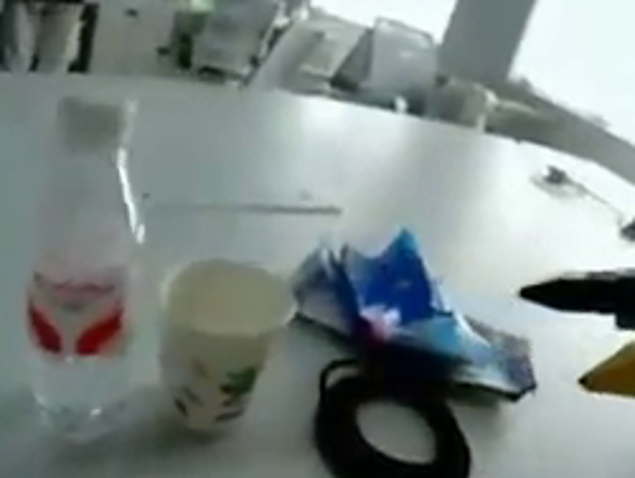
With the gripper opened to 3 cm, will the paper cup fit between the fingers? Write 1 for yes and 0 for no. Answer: 0
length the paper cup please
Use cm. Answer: 9.2 cm
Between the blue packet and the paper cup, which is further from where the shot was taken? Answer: The blue packet
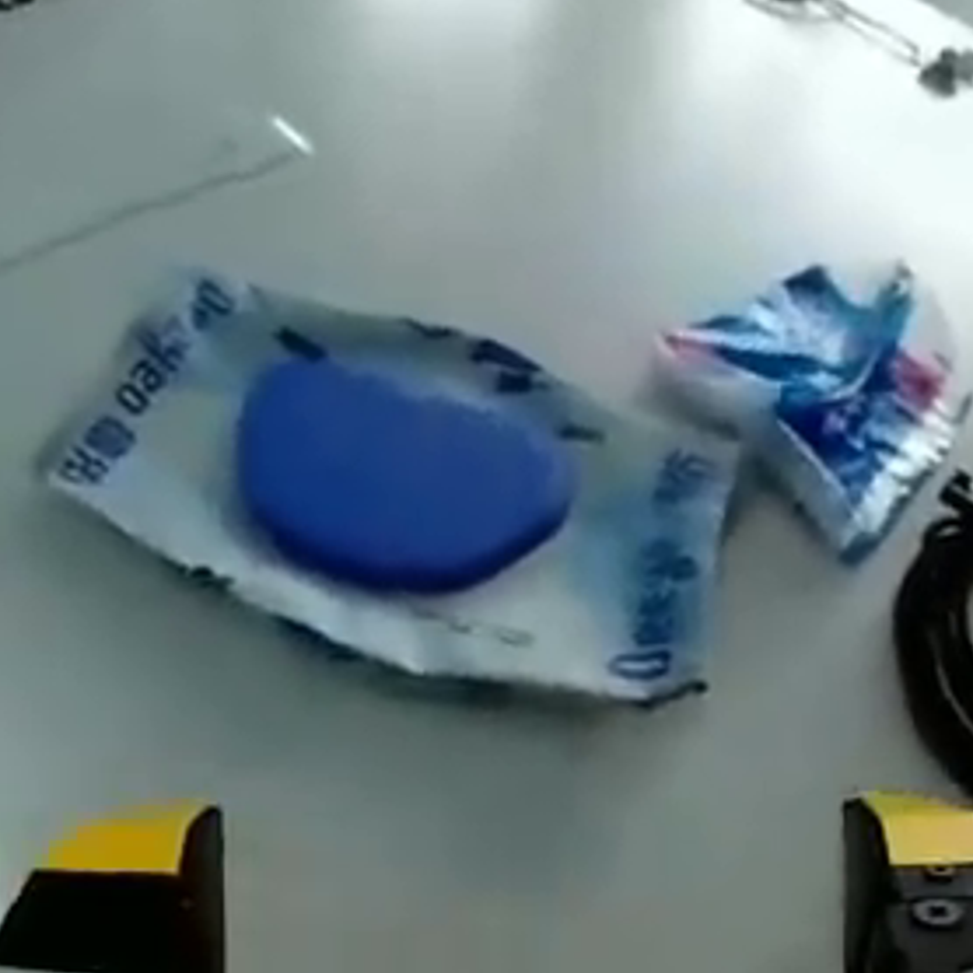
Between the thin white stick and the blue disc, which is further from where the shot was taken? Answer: The thin white stick
